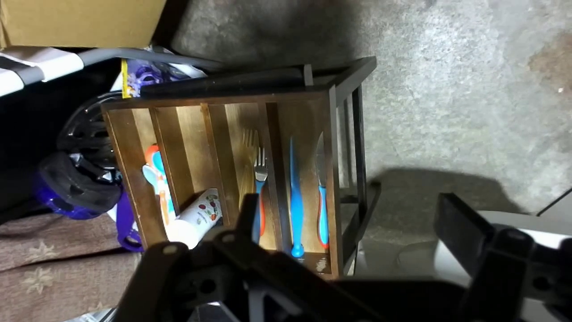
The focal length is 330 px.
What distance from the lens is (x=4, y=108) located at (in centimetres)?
75.2

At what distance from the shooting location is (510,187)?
1011mm

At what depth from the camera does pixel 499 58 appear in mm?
912

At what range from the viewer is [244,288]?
10.1cm

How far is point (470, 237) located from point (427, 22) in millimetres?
960

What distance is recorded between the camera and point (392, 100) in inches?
39.89

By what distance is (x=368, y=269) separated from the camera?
2.007 feet

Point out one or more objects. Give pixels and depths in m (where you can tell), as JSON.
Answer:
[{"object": "blue spoon", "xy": [296, 201], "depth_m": 0.414}, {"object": "small dark brown table", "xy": [333, 179], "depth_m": 0.376}, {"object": "fork", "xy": [261, 167]}, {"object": "knife", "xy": [322, 214], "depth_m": 0.404}, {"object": "white printed cup", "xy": [201, 218], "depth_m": 0.413}]

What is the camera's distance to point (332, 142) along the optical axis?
356 mm

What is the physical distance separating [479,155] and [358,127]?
1.541 ft

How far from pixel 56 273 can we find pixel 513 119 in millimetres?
1365

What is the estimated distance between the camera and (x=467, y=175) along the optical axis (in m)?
1.029

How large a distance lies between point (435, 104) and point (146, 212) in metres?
0.860

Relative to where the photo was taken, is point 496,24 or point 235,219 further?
point 496,24

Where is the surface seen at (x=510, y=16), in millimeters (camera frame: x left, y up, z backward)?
(-591, 391, -877)

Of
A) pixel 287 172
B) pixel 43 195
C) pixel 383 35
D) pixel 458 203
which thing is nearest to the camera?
pixel 458 203

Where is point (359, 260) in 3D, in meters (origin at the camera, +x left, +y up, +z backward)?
(-0.137, -0.189, -0.638)
